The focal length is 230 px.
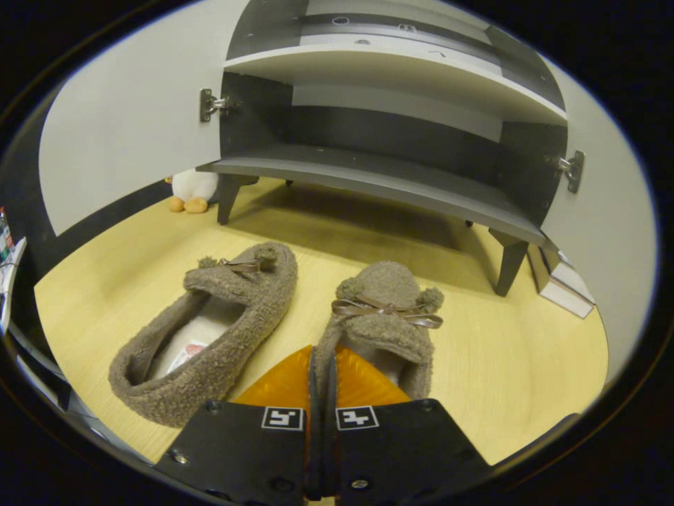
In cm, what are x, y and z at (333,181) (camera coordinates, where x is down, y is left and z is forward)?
(-8.6, 0.2, 22.8)

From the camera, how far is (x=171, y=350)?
0.361 ft

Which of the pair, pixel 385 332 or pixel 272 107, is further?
pixel 272 107

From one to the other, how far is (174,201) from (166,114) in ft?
0.896

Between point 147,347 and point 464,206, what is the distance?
301 millimetres

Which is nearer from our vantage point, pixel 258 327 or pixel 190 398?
pixel 190 398

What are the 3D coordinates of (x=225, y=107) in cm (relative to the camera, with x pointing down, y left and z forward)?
(-24.1, 15.5, 22.9)

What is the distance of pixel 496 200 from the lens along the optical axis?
10.50 inches

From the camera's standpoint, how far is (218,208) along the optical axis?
0.331 meters

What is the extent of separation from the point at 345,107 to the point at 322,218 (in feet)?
0.949

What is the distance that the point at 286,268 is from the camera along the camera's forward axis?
0.188 meters

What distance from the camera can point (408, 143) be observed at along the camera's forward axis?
0.401m

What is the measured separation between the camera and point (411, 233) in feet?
1.272

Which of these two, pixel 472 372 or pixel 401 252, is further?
pixel 401 252

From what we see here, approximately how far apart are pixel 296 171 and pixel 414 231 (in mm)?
253

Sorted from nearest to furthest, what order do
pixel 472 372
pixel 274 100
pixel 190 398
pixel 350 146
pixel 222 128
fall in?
pixel 190 398
pixel 472 372
pixel 222 128
pixel 274 100
pixel 350 146

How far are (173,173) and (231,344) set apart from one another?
9.46 inches

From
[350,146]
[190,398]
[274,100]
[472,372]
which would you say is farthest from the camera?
[350,146]

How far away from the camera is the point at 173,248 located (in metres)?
0.280

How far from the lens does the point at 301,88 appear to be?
37.9cm

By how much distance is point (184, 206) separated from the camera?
0.378 m

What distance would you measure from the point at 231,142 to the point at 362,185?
232mm

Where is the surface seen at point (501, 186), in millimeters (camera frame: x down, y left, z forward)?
(-154, -340, 349)
